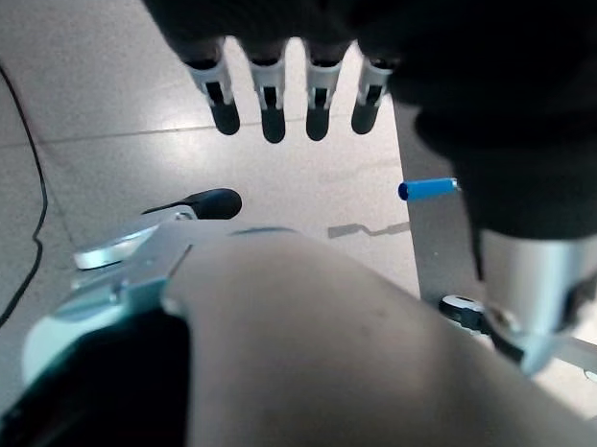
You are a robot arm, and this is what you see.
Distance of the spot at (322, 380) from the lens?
approximately 2.6 in
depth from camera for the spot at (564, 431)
approximately 2.3 in
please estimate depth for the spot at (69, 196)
approximately 21.4 in
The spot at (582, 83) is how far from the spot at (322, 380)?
approximately 3.4 in
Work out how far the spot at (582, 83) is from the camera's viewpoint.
approximately 2.5 in
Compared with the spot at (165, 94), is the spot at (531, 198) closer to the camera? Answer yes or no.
yes
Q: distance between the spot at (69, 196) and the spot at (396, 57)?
approximately 24.8 in
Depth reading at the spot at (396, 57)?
approximately 3.3 in
